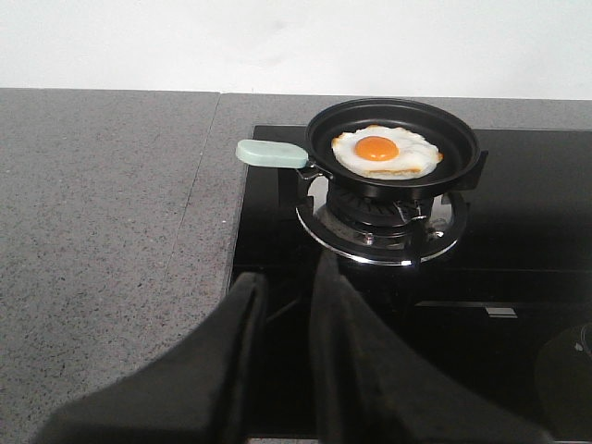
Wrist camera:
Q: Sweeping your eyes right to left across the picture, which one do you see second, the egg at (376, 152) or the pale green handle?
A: the pale green handle
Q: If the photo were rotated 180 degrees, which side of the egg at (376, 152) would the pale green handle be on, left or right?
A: right
